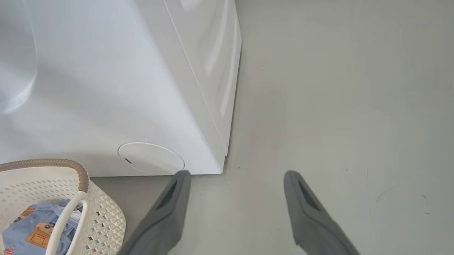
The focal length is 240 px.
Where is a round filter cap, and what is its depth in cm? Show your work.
Position in the image: (151, 158)
Edge pixels: (118, 149), (183, 168)
Size in pixels = sqrt((183 - 118)**2 + (168 - 149)**2) = 68 px
Real size ~ 10.8 cm
Distance from the camera = focal length * real size / size in pixels = 240 * 10.8 / 68 = 38.1 cm
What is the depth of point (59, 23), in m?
0.20
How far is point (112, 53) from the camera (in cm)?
22.0
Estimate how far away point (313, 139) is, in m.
0.42
